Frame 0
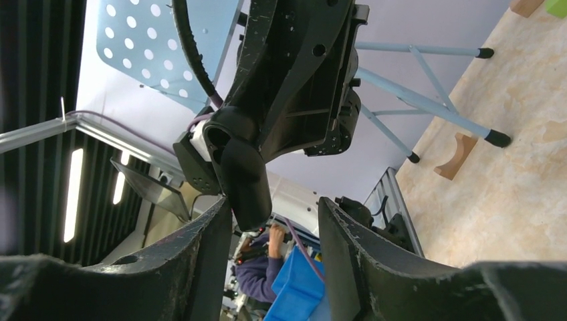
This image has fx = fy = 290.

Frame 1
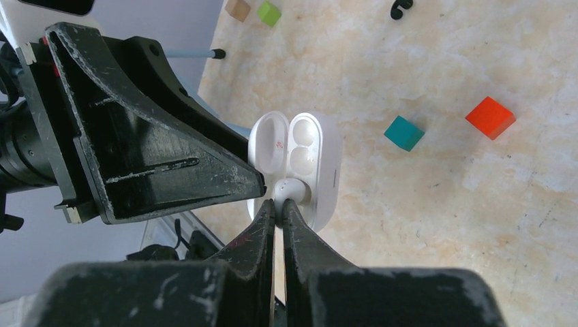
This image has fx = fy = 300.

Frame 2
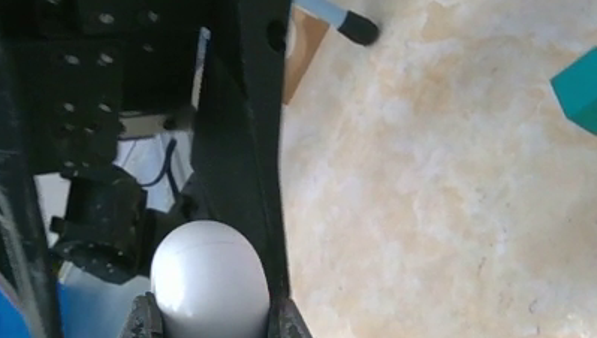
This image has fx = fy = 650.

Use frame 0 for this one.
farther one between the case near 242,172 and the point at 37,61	point at 37,61
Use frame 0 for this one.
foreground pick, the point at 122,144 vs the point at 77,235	point at 122,144
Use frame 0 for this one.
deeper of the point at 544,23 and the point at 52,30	point at 52,30
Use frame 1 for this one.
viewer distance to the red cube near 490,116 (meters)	0.24
